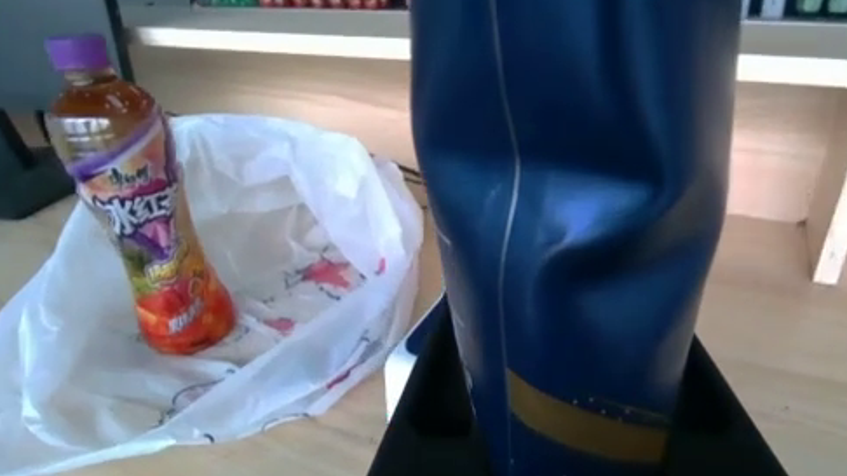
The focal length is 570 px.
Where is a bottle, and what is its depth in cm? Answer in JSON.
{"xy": [105, 121], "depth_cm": 34.0}
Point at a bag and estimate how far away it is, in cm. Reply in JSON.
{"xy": [75, 398], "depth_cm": 36.5}
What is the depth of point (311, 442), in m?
0.36
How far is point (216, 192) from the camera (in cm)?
52.7
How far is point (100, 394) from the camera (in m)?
0.38
